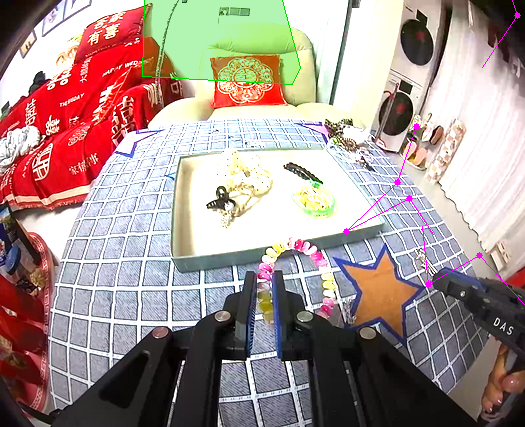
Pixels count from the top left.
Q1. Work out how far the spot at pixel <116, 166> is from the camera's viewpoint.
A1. about 352 millimeters

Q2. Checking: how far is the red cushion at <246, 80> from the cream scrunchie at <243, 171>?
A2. about 919 millimeters

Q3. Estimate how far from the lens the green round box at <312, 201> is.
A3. about 313 millimeters

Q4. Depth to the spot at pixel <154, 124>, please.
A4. about 669 millimeters

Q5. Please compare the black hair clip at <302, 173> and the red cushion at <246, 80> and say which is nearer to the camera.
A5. the black hair clip

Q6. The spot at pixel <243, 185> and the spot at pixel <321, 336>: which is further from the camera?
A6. the spot at pixel <243, 185>

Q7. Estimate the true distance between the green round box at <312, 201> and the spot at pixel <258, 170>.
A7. about 99 millimeters

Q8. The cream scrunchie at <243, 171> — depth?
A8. about 316 millimeters

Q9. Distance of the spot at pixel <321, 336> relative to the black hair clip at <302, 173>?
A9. about 330 millimeters

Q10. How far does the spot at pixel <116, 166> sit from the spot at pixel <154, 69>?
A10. about 982 millimeters

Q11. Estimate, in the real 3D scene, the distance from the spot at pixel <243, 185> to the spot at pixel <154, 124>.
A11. about 665 millimeters

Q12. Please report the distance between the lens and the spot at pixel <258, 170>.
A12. about 321 millimeters

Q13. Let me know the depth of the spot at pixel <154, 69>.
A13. about 812 millimeters

